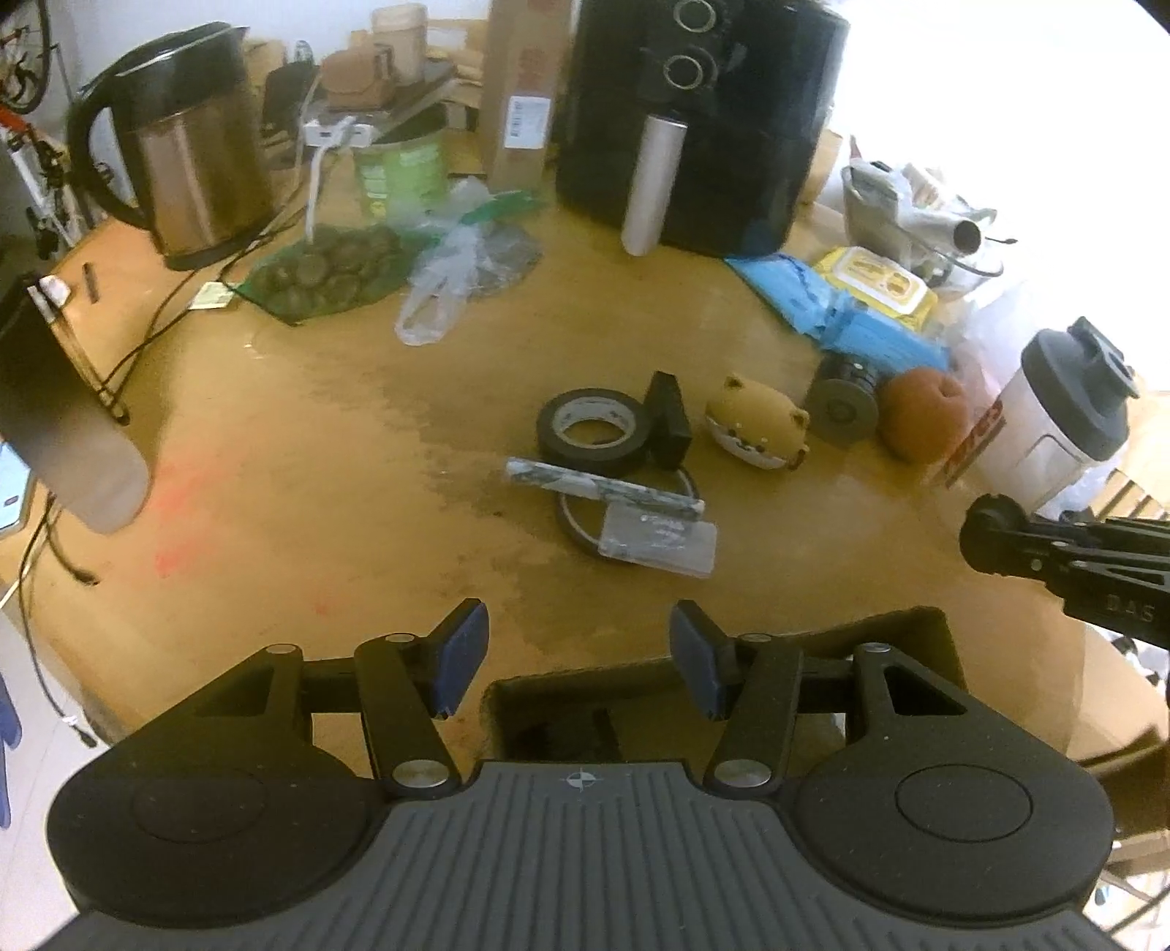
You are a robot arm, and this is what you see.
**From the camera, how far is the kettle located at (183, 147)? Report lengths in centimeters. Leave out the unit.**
34.9

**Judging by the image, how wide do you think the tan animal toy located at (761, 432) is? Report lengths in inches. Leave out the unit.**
2.0

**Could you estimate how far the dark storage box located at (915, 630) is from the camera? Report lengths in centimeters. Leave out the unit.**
24.6

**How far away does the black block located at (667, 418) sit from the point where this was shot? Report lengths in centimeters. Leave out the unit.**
33.0

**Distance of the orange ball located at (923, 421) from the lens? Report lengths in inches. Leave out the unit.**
13.8

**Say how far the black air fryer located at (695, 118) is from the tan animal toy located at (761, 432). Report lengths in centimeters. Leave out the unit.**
28.6

